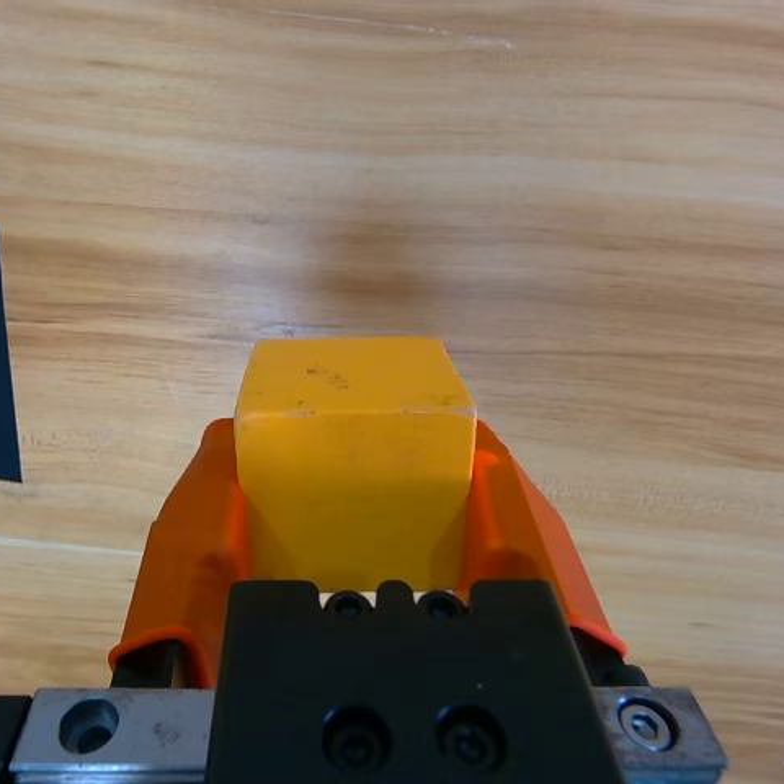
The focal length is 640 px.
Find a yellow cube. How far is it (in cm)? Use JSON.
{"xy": [351, 425], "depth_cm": 11.3}
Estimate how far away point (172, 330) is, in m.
0.231
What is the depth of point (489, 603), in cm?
8.1
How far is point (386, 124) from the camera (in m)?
0.202
